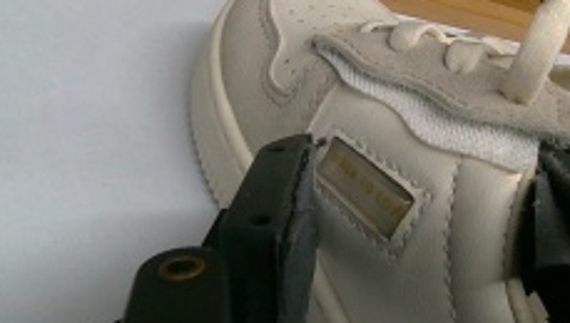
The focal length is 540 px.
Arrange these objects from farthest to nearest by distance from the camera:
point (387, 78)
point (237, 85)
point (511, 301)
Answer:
point (237, 85) > point (387, 78) > point (511, 301)

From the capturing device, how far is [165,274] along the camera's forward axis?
69mm

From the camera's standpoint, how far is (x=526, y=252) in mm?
82

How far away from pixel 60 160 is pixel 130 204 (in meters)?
0.018

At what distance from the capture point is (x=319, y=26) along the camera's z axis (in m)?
0.142

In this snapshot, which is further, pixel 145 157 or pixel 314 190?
pixel 145 157

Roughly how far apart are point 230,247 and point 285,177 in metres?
0.017

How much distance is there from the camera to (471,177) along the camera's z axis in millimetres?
86

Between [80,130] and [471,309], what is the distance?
0.330ft

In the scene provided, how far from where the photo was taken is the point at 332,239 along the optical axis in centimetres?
9.9

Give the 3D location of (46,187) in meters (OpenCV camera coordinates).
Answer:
(-0.050, 0.006, 0.125)

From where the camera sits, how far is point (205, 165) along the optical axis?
0.134 meters

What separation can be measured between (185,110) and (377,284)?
0.277 feet

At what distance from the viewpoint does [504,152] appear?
8.8 centimetres

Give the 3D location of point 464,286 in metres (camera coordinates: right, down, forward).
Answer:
(0.028, 0.020, 0.082)

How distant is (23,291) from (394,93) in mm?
79

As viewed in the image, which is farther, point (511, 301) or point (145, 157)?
point (145, 157)

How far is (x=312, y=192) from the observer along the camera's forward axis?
0.318 ft

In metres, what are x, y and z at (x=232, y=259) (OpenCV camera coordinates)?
(-0.007, 0.013, 0.074)

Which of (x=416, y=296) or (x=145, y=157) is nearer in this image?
(x=416, y=296)

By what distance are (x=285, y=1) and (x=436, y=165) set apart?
0.077 metres

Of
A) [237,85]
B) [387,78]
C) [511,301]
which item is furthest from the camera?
[237,85]

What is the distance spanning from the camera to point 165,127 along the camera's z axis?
0.147 meters
